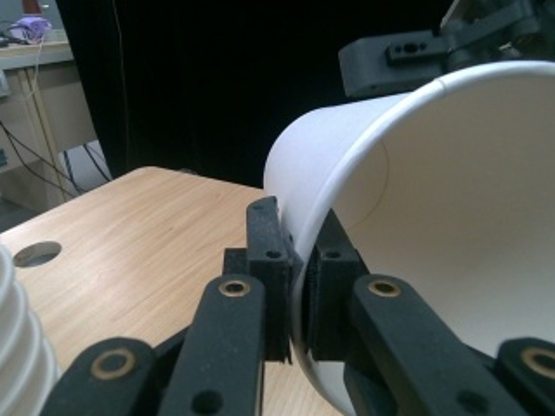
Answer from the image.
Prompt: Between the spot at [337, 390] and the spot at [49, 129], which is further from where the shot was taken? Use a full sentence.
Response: From the camera's viewpoint, the farther of the spot at [49, 129] and the spot at [337, 390] is the spot at [49, 129].

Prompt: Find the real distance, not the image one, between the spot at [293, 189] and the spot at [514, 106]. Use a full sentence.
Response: The Euclidean distance from the spot at [293, 189] to the spot at [514, 106] measures 6.6 centimetres.

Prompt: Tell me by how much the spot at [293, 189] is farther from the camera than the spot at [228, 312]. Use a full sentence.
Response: Along the optical axis, the spot at [293, 189] is offset behind the spot at [228, 312] by 4.4 centimetres.

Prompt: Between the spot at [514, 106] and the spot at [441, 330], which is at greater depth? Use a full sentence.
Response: Of the spot at [514, 106] and the spot at [441, 330], the more remote from the camera is the spot at [514, 106].

